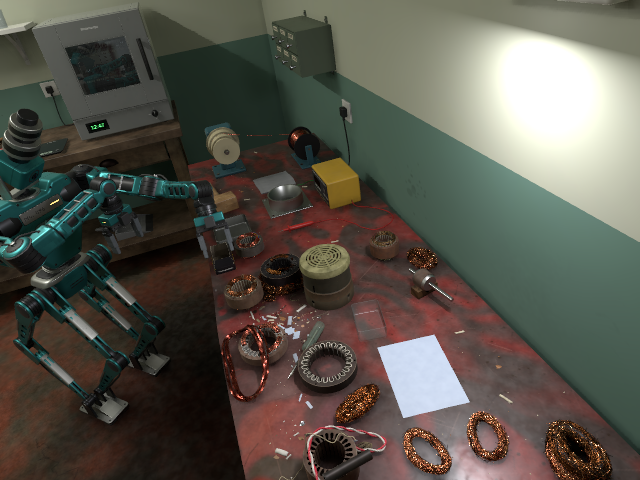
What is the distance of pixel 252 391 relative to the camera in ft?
3.633

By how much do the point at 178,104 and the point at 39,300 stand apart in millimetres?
1722

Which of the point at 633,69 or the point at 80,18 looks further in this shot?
the point at 80,18

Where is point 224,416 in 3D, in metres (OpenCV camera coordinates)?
(-0.406, 0.751, 1.957)

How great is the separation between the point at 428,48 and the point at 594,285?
0.699 metres

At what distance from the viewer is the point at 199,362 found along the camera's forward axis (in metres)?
2.236

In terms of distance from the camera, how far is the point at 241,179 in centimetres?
212.5

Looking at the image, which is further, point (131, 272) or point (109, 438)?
point (131, 272)

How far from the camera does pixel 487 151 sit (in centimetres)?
106.7

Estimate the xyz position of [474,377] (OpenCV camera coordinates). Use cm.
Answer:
(35.3, 31.4, 105.0)

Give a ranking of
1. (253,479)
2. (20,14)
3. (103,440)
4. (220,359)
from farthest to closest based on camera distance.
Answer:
1. (20,14)
2. (220,359)
3. (103,440)
4. (253,479)

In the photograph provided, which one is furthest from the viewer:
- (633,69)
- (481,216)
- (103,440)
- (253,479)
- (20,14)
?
(20,14)

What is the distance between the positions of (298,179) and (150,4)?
1568 millimetres

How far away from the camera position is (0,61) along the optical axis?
2598 millimetres

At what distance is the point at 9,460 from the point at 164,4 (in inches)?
97.36

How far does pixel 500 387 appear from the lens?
1.019 m

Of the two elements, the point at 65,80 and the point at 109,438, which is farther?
the point at 65,80

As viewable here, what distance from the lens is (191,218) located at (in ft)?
9.676

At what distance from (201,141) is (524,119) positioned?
102.65 inches

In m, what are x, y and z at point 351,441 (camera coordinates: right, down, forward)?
(0.062, 0.396, 0.903)

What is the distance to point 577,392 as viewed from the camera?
1010 mm

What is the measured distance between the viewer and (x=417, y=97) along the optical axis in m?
1.311

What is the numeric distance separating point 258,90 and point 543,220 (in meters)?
2.542
